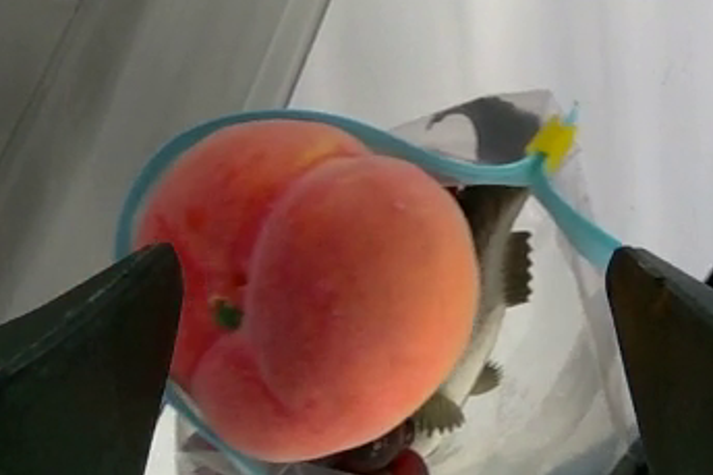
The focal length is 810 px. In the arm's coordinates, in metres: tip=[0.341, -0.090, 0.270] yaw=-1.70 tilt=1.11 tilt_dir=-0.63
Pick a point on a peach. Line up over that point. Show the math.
Peach: at (357, 285)
Going straight down, the gripper lands at: (381, 261)
Error right in the picture: about -0.006 m
Error up in the picture: about -0.004 m
Picture right, in the arm's axes = (cos(yaw), sin(yaw)) = (cos(-1.70), sin(-1.70)) = (-0.129, -0.992)
Picture up, in the arm's axes = (-sin(yaw), cos(yaw)) = (0.992, -0.129)
Move = error right * picture right + error up * picture up = -0.006 * (-0.129, -0.992) + (-0.004) * (0.992, -0.129) = (-0.003, 0.006) m
Goal = tip + move = (0.341, -0.090) + (-0.003, 0.006) = (0.338, -0.084) m
Distance to move = sqrt((-0.003)^2 + 0.006^2) = 0.007 m
Lined up before moving (within 0.02 m)? 0.007 < 0.02, so yes
